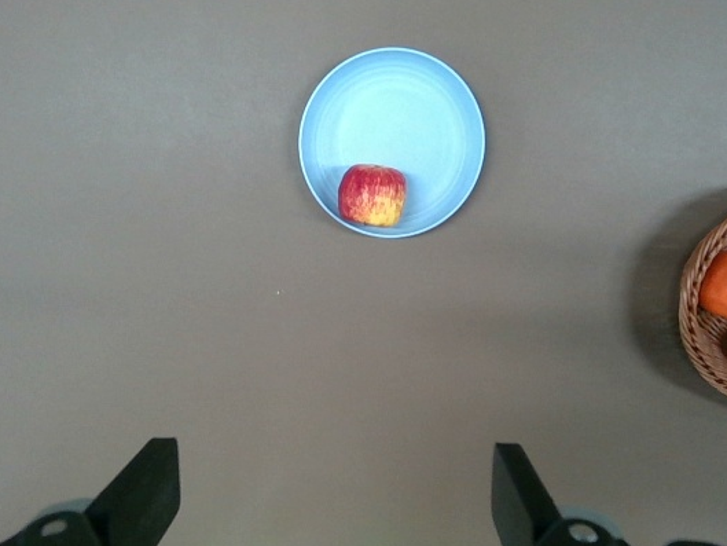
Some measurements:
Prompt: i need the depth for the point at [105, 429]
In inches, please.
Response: Depth: 26.7 inches.

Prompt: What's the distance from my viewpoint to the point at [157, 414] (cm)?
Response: It's roughly 67.1 centimetres from the lens.

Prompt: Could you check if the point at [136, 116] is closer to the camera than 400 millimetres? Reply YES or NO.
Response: NO.

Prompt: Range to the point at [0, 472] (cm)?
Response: It's roughly 69.6 centimetres from the lens.

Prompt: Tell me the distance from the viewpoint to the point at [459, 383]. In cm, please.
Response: The depth is 64.6 centimetres.

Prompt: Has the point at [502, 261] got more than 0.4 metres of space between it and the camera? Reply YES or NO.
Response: YES.

